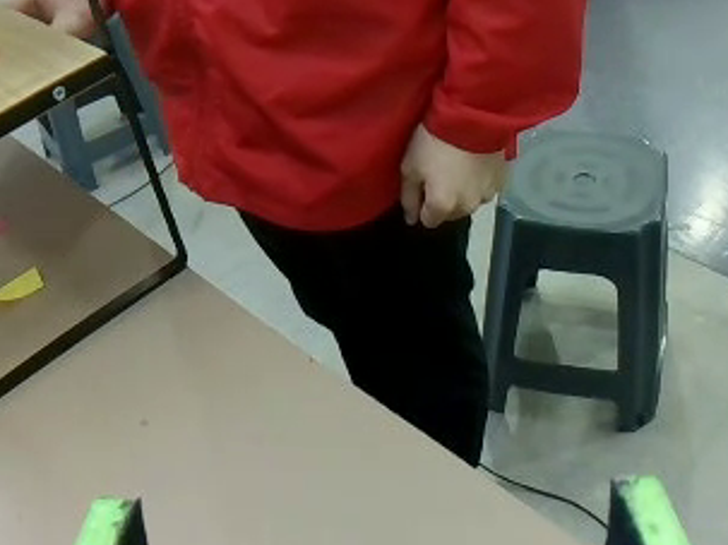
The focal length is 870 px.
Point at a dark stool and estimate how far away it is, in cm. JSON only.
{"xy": [582, 205], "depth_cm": 127.3}
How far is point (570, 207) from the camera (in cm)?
127.8
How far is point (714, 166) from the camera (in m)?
1.962
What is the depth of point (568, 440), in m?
1.399
